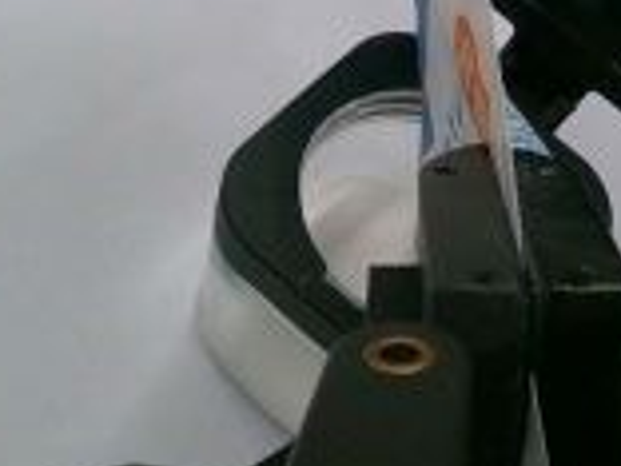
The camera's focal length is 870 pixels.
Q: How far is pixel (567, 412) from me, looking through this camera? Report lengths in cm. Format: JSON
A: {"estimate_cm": 8.6}
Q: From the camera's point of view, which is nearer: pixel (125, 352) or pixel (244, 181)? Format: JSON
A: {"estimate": "pixel (244, 181)"}
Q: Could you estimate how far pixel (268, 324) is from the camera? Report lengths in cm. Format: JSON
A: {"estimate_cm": 19.0}
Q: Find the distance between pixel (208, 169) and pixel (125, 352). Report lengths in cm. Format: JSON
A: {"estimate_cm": 6.2}
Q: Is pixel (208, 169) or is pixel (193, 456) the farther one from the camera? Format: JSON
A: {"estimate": "pixel (208, 169)"}
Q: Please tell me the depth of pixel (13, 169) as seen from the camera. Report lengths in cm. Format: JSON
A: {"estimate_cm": 25.9}
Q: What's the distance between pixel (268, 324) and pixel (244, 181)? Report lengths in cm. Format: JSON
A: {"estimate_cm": 3.3}
